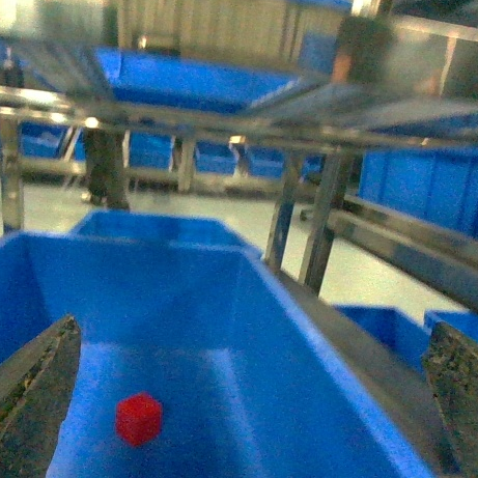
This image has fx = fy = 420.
the red block located at (139, 411) distance along gripper axis	21.0 cm
fingertip aim correction toward the red block located at (139, 411)	left: 9.4 cm / down: 30.7 cm
